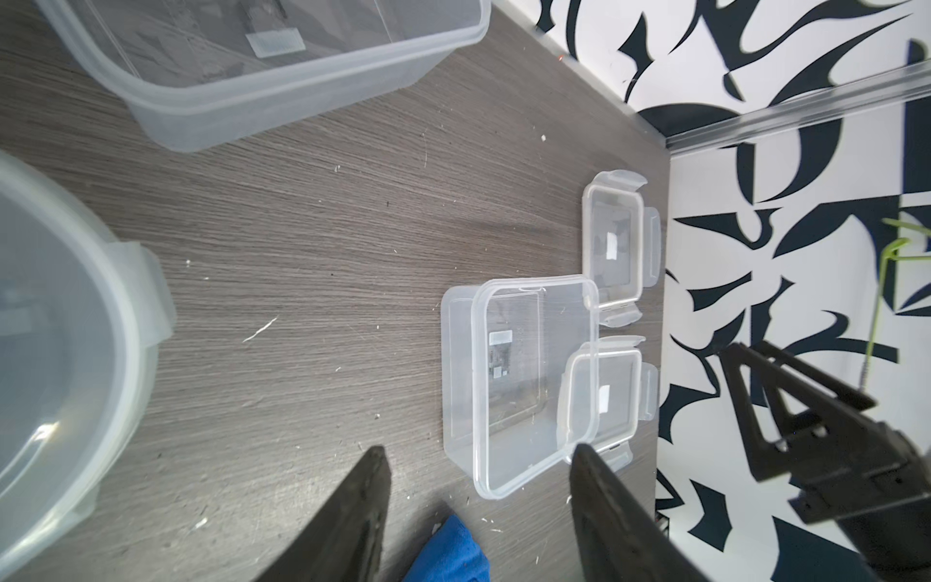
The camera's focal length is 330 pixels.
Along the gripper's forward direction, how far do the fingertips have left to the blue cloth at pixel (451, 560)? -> The blue cloth at pixel (451, 560): 3.5in.
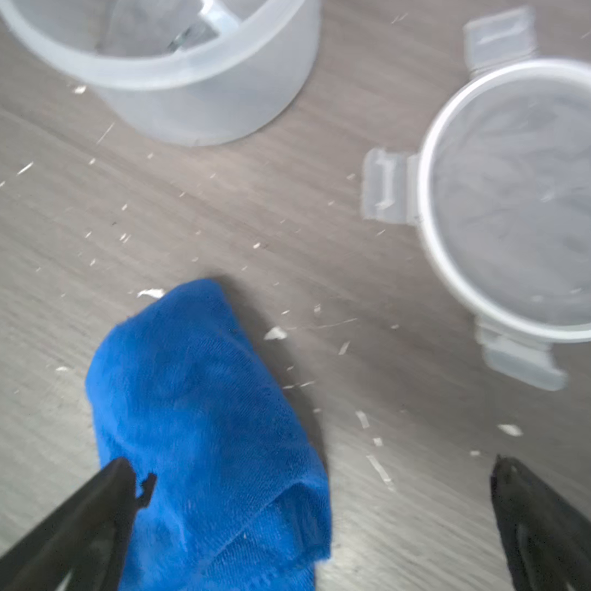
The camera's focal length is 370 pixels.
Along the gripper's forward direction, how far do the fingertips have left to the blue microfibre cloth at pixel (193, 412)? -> The blue microfibre cloth at pixel (193, 412): 2.1in.
